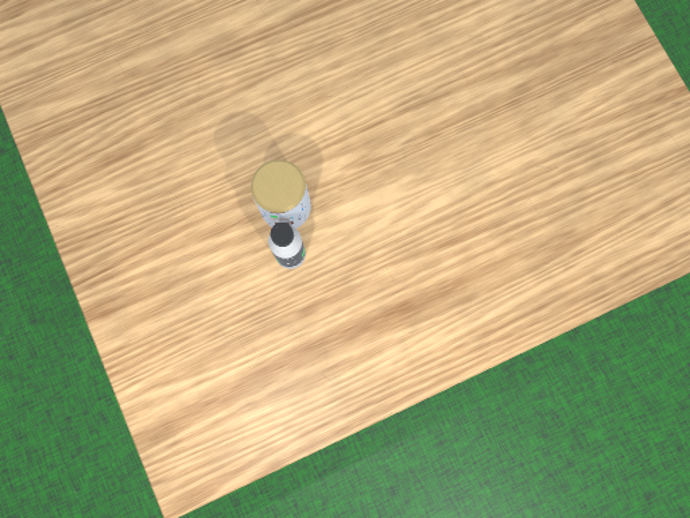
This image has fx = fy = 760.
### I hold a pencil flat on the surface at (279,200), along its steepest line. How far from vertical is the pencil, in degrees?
90

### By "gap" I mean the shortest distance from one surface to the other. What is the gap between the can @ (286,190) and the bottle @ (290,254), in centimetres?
1.2

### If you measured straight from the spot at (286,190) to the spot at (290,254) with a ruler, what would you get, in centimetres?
8.5

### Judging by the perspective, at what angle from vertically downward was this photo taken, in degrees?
12

